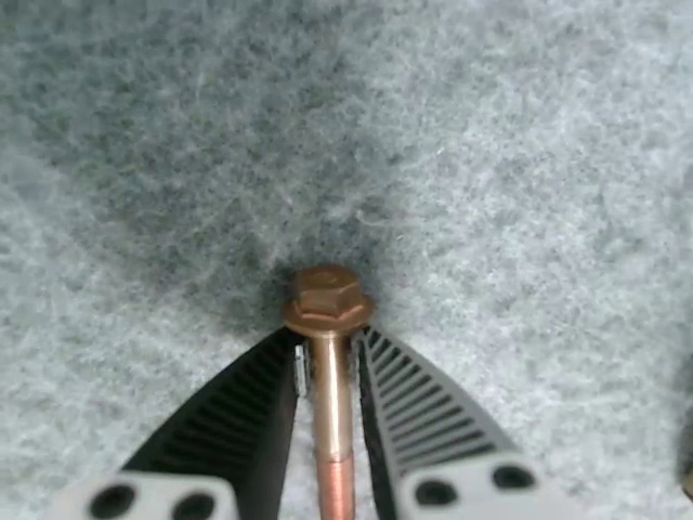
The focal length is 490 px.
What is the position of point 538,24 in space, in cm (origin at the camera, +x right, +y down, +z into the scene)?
(4.1, -5.0, 10.5)

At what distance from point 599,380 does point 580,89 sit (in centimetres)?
7.6

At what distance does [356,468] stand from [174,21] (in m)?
0.116

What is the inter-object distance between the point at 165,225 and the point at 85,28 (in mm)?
42

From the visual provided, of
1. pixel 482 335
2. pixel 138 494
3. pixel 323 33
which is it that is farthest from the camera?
pixel 482 335

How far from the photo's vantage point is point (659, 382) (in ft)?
0.439

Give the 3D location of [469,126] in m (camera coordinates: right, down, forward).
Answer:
(0.027, -0.030, 0.109)

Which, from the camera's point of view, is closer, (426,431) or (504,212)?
(426,431)

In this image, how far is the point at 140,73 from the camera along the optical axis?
100 mm

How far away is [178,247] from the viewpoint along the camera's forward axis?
11.0 cm

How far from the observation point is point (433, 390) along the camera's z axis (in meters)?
0.095

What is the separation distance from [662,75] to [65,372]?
0.154 metres

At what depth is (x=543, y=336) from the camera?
12.6 centimetres

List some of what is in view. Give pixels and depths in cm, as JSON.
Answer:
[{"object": "copper bolt", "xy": [328, 306], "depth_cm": 10.7}]

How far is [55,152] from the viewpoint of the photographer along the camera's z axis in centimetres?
10.2

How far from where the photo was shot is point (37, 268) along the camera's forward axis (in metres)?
0.109

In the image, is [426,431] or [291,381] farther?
[291,381]

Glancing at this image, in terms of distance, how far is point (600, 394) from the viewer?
0.437ft
